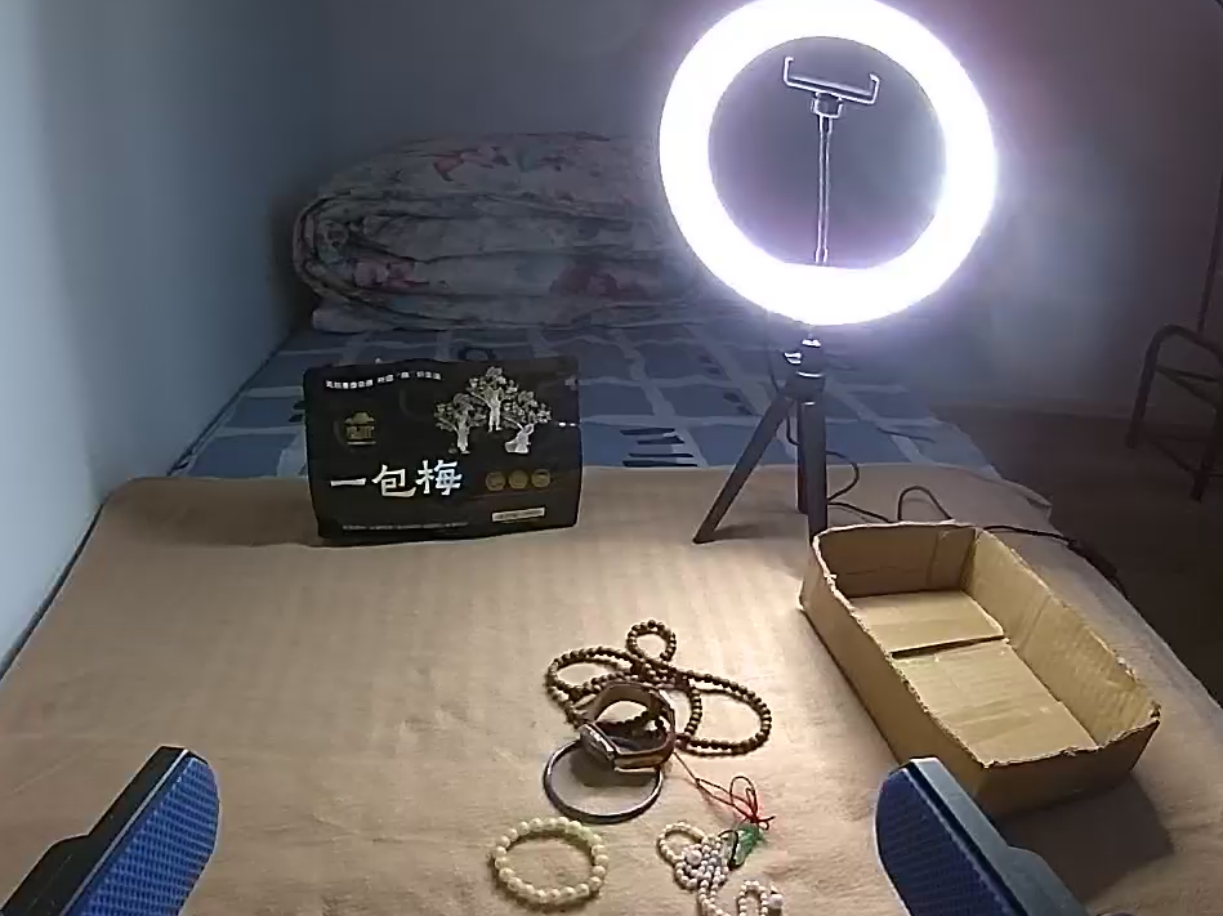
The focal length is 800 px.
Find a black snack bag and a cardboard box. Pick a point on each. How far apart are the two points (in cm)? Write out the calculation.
Black snack bag: pixel (419, 450), depth ≈ 66.1 cm
Cardboard box: pixel (949, 635), depth ≈ 55.1 cm
Difference across the image ≈ 44.2 cm
Depth difference = 66.1 - 55.1 = 11.0 cm
Straight-line distance = √(difference across the image² + depth difference²) = √(44.2² + 11.0²) = 45.5 cm
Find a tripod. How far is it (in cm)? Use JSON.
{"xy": [798, 392], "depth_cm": 61.4}
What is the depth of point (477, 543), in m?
0.687
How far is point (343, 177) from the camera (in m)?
1.188
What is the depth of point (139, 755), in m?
0.448
